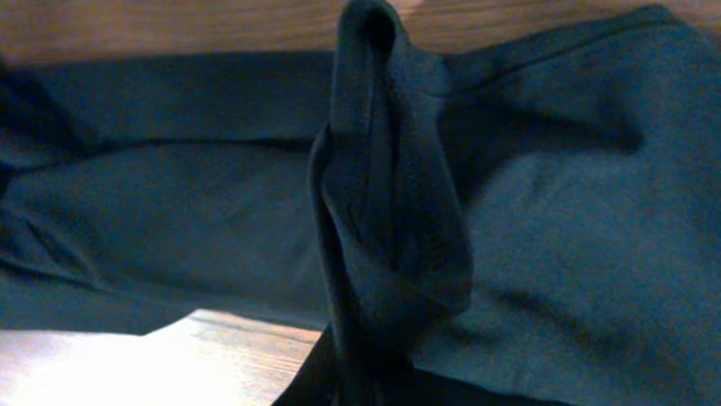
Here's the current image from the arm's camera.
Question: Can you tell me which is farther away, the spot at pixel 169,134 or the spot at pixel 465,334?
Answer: the spot at pixel 169,134

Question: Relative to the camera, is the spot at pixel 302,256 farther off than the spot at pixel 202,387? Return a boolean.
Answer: false

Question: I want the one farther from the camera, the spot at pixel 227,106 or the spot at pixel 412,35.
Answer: the spot at pixel 227,106

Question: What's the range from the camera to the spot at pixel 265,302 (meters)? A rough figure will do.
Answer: 0.22 m

